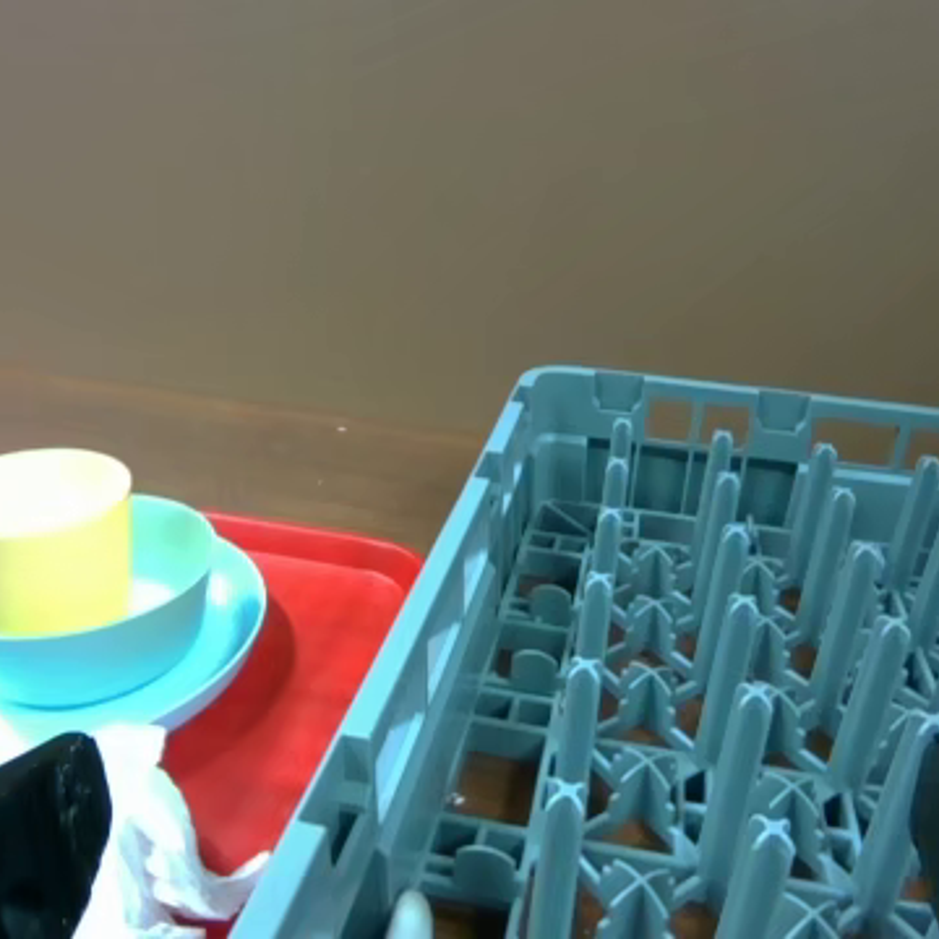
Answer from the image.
Q1. What advance is still needed to bring the fingertips level with the napkin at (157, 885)? A rough figure will do.
A1. 0.10 metres

Q2. In camera terms, does the TCP go up or down to point at the napkin?
A2. Down

Q3. how far left-right is the small light blue bowl at (63, 669) relative to the hand
A rough figure will do.
A3. Left by 0.17 metres

Q4. How far in the gripper's pointing direction does the small light blue bowl at (63, 669) lie beyond the fingertips? A rough figure will do.
A4. 0.19 metres

Q5. Tell me the sideways distance I'd have to cover to line up with the napkin. A rough figure will do.
A5. Left by 0.11 metres

